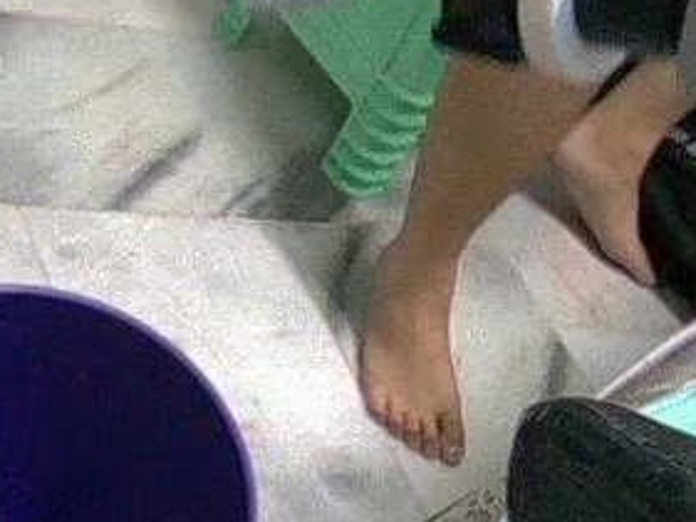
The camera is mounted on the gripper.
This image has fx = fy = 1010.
Of the surface at <622, 38> and the surface at <464, 184>, the one with the larger depth is the surface at <464, 184>.
Of the surface at <642, 424> and the surface at <449, 285>, the lower depth value goes to the surface at <642, 424>.
Between the surface at <209, 404> and the surface at <38, 132>, the more distant from the lens is the surface at <38, 132>.
The surface at <422, 496> appears at a camera distance of 101 centimeters.
The distance from the surface at <422, 496> to the surface at <449, 285> is 21 centimeters.
